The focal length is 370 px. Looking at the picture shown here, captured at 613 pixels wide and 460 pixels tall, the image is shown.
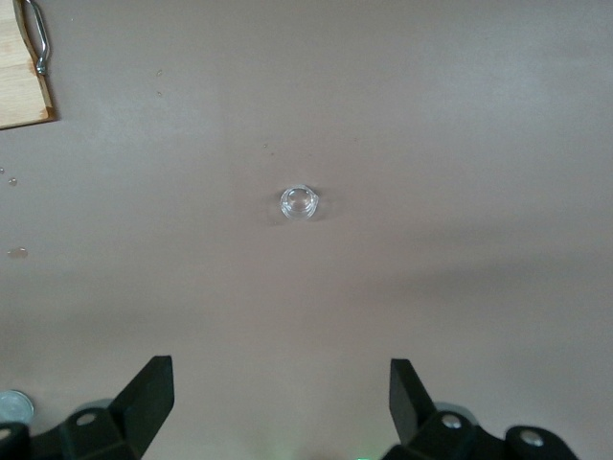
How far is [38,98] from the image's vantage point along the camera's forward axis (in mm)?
512

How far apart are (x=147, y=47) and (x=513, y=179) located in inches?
22.27

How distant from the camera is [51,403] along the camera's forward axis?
62.6 cm

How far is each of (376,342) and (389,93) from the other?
38.7 cm

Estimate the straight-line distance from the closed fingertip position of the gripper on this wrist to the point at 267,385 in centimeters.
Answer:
50.2

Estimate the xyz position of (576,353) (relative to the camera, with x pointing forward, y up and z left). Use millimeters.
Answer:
(611, -202, -445)

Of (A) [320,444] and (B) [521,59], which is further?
(A) [320,444]

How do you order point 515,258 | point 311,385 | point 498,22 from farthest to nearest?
point 311,385, point 515,258, point 498,22

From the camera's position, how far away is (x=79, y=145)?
54.1 cm

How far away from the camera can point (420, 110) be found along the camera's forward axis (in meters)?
0.53

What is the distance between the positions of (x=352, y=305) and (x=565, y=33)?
0.49m

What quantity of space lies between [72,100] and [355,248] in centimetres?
46.8

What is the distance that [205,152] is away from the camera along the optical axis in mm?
544

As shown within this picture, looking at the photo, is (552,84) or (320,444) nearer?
(552,84)

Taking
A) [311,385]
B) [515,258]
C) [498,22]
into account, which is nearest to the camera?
[498,22]

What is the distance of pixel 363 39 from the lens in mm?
514

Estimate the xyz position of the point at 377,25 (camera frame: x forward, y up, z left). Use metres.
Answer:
(0.510, 0.286, -0.096)

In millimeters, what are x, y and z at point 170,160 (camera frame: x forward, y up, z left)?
(546, 105, 204)

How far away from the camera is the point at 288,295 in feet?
1.93

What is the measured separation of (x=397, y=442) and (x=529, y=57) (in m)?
0.65

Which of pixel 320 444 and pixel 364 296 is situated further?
pixel 320 444

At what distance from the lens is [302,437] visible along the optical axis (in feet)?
2.10

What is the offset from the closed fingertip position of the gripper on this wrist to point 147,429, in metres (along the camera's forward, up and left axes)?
(-0.036, -0.009, 0.045)

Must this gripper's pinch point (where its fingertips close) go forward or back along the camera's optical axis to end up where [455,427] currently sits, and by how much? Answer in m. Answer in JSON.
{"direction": "back", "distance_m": 0.062}

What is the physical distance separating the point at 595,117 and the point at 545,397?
45.9 centimetres

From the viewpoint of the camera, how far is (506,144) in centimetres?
54.3

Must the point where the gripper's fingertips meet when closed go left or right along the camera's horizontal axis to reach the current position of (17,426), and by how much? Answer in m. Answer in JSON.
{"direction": "left", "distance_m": 0.098}
